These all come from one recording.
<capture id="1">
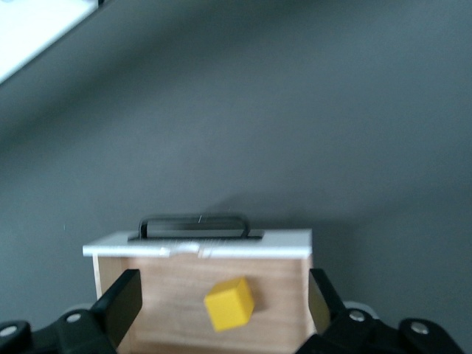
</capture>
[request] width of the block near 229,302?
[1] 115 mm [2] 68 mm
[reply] [2] 68 mm
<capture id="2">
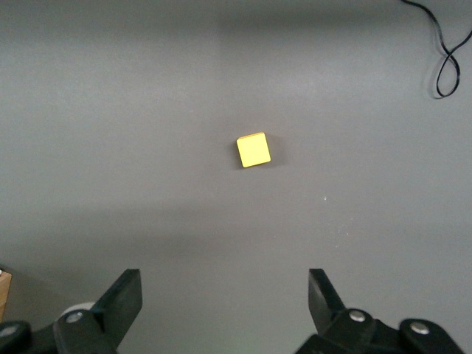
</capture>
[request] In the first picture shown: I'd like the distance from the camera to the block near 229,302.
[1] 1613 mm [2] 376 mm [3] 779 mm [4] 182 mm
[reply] [2] 376 mm
